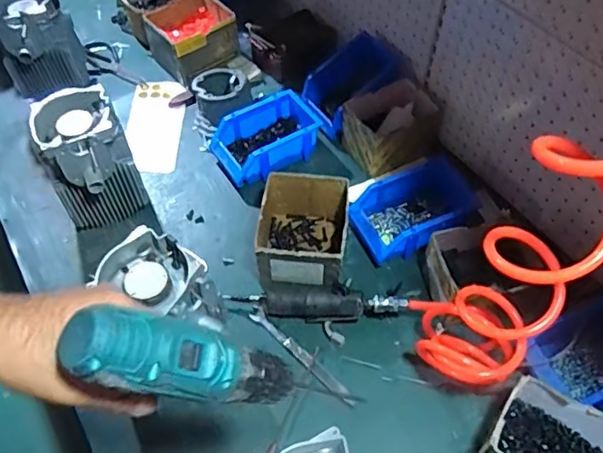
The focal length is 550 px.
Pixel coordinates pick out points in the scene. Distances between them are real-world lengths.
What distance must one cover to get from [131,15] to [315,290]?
2.835ft

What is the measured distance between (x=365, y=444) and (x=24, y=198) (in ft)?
2.38

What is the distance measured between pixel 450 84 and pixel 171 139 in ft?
1.89

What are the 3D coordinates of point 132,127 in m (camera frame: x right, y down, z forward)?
(-0.349, -0.204, 1.143)

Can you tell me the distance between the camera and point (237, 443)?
0.73 metres

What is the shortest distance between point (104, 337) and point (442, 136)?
2.730 ft

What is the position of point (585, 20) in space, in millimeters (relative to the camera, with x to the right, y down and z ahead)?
(350, -253, 683)

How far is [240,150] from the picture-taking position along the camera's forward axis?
1024 mm

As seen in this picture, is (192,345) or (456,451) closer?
(192,345)

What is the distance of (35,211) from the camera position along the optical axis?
0.98 meters

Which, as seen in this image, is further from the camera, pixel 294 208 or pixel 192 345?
pixel 294 208

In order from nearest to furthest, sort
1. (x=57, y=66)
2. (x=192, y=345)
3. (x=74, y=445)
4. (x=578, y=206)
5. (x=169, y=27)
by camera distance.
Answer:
(x=192, y=345) → (x=578, y=206) → (x=57, y=66) → (x=169, y=27) → (x=74, y=445)

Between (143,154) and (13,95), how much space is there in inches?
11.69

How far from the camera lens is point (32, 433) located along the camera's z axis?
4.723 feet

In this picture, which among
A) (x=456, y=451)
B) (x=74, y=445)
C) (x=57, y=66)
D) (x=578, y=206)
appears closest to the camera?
(x=456, y=451)

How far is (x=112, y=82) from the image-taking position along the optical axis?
1.18 meters

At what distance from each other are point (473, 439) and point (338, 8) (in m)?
0.85

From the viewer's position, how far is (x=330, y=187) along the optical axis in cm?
87.5

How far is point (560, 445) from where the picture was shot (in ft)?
2.29

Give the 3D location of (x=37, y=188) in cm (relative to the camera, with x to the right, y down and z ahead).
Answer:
(-48.1, -6.8, 100.6)

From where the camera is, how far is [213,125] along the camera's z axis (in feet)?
3.52

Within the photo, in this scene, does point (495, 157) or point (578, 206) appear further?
point (495, 157)

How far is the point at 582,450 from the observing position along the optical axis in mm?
699
